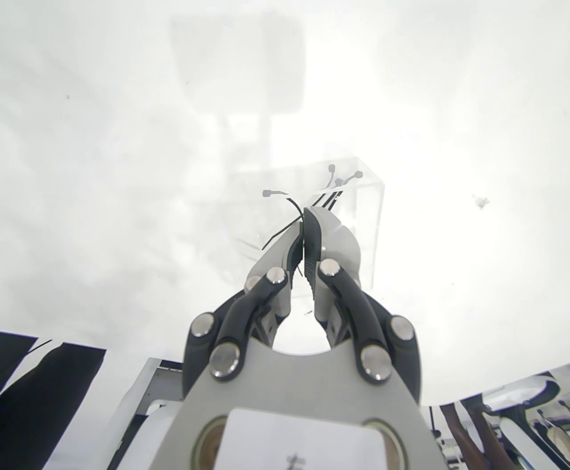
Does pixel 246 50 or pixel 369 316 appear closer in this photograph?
pixel 369 316

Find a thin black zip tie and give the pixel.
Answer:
(287,226)

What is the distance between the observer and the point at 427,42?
0.106 meters

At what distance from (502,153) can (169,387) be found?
32.29 inches

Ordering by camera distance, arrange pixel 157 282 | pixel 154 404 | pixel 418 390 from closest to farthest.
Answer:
pixel 418 390
pixel 157 282
pixel 154 404

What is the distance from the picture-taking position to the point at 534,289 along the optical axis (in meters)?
0.232

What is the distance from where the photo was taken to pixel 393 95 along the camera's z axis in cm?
11.9

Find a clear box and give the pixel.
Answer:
[378, 208]

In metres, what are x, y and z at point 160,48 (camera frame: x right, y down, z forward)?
(-0.073, -0.089, 0.103)

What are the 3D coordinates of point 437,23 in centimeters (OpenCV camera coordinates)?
(7.0, -10.1, 10.2)

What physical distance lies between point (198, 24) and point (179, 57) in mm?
19

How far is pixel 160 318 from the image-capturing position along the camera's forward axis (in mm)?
234

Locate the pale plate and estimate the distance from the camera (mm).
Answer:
[294,445], 42 mm

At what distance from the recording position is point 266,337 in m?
0.077

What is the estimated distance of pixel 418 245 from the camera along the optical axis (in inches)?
7.39

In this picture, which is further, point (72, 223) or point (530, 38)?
point (72, 223)

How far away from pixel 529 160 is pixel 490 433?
301.6 cm

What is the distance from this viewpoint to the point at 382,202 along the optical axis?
160 mm

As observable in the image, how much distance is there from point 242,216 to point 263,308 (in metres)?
0.099

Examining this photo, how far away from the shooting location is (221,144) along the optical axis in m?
0.130
